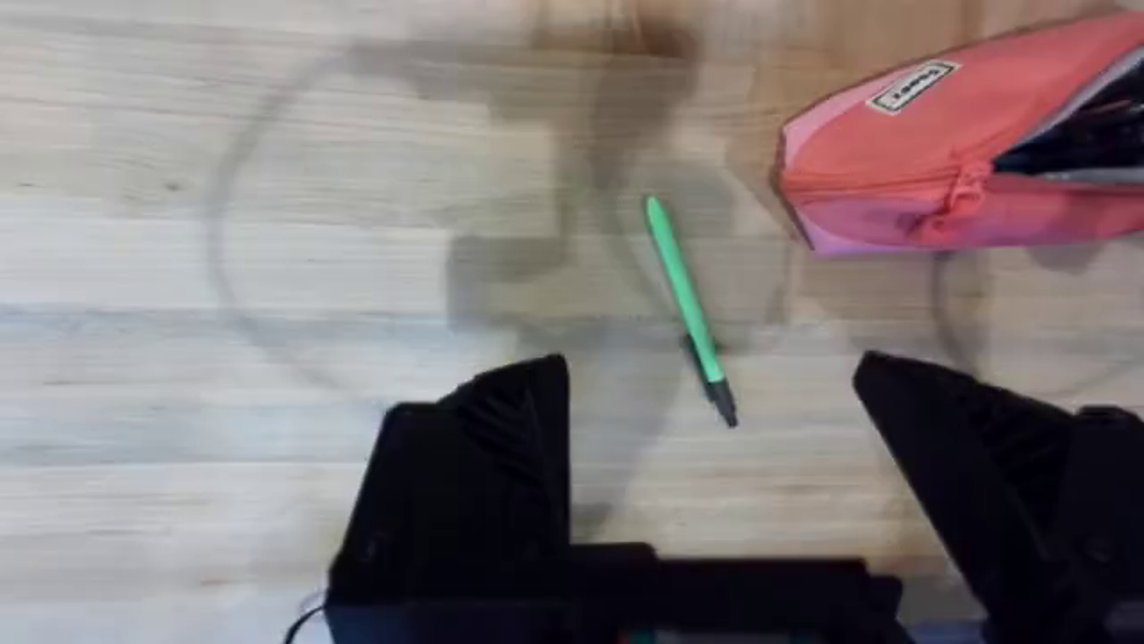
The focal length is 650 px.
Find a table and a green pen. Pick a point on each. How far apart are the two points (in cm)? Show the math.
Table: at (269, 213), depth ≈ 33.6 cm
Green pen: at (683, 288), depth ≈ 36.2 cm
Gap across the image ≈ 22.2 cm
Depth gap = 36.2 - 33.6 = 2.6 cm
Straight-line distance = √(gap across the image² + depth gap²) = √(22.2² + 2.6²) = 22.4 cm
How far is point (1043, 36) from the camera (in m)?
0.291
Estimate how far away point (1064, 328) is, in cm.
40.1
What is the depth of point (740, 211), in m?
0.360
